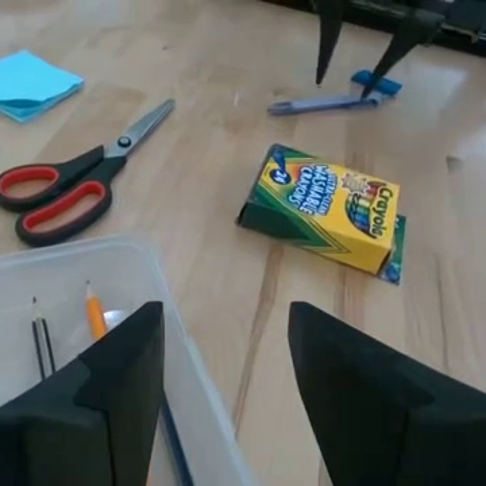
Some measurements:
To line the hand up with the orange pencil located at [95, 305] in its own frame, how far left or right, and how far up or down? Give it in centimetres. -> You'd move 6.3 centimetres to the left and 5.9 centimetres down.
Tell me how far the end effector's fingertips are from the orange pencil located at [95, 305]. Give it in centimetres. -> 14.9 centimetres away.
